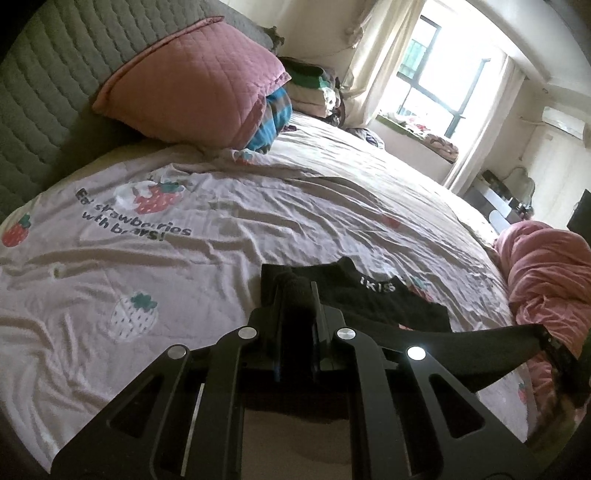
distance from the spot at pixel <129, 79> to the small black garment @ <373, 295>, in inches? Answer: 29.8
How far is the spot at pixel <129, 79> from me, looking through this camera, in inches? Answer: 14.1
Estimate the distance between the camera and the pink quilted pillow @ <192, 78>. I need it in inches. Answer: 16.7
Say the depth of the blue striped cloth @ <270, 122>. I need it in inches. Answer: 25.7
